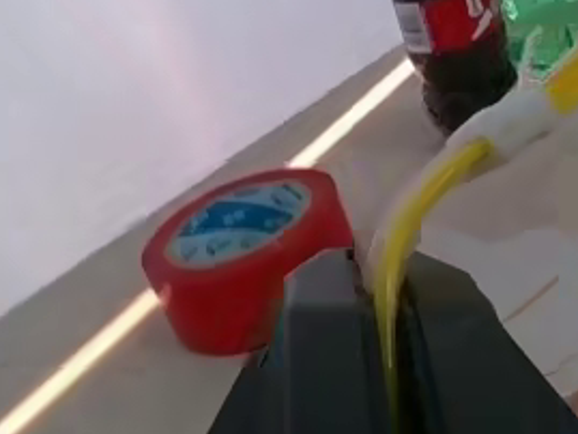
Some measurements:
Operator: So how far away from us is the spot at pixel column 284, row 213 in this picture?
Robot: roughly 0.432 m
Operator: what is distance of the spot at pixel column 125, row 304 to the camera
Robot: roughly 0.503 m
Operator: Distance to the spot at pixel column 119, row 48 exceeds distance to the spot at pixel column 22, row 368 by how much?
Robot: roughly 0.305 m
Operator: So how far away from us is the spot at pixel column 50, row 52 in this picture?
Robot: roughly 0.747 m
